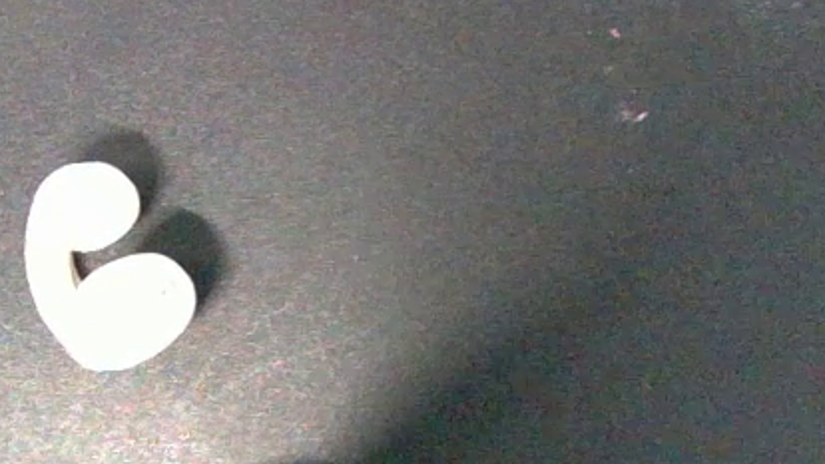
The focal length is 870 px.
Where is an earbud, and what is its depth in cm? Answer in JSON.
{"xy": [118, 315], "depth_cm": 11.3}
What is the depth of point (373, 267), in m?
0.112
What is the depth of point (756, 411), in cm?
9.9
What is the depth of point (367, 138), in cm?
11.1
